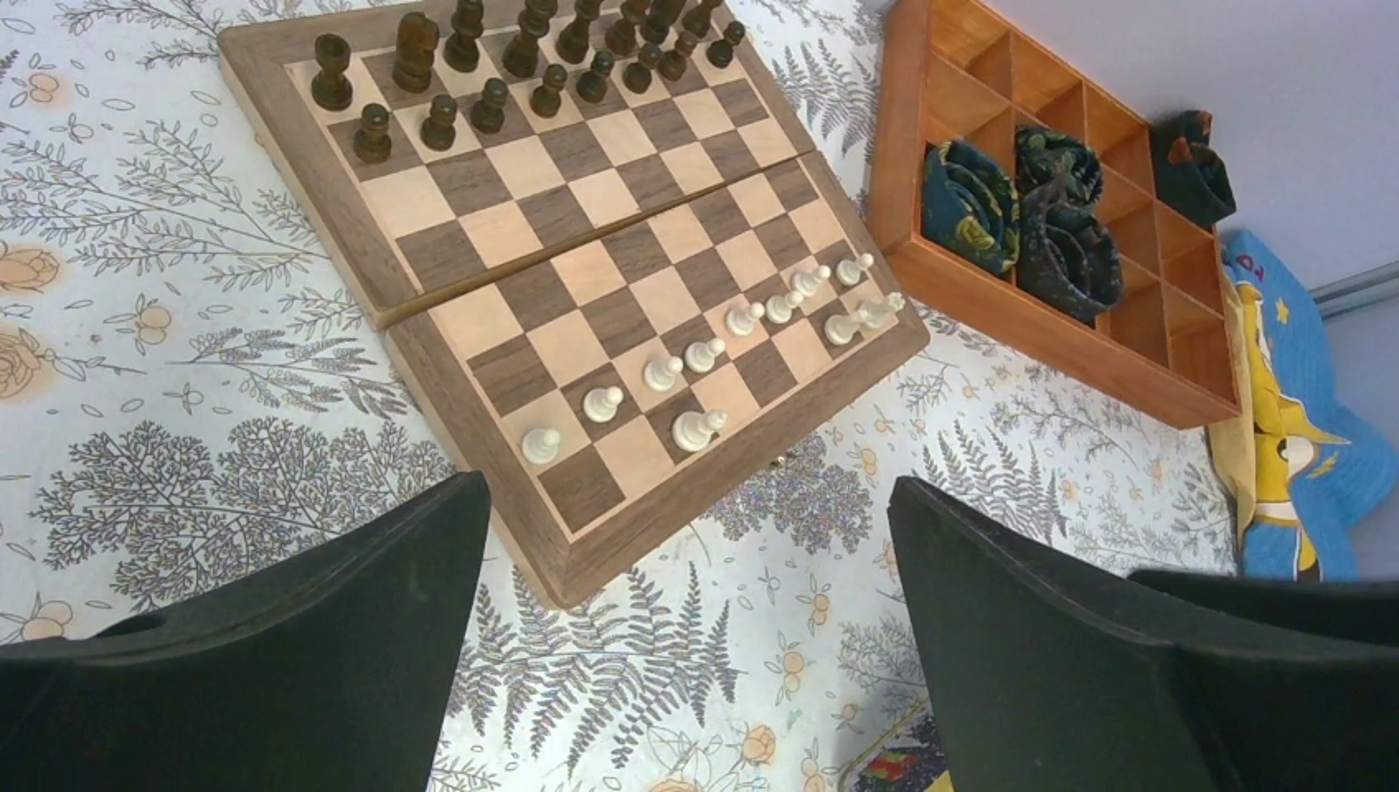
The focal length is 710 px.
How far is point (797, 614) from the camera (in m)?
0.381
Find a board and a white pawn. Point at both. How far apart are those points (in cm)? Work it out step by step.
Board: pixel (556, 334), depth ~ 33.5 cm
White pawn: pixel (604, 396), depth ~ 32.6 cm
Gap in the image plane ~ 3.8 cm
Depth gap = 33.5 - 32.6 = 0.9 cm
Total distance = sqrt(gap in the image plane**2 + depth gap**2) = sqrt(3.8**2 + 0.9**2) = 3.9 cm
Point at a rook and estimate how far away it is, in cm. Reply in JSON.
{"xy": [332, 91], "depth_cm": 31.0}
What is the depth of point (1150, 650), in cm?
6.5
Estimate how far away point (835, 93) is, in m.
0.518
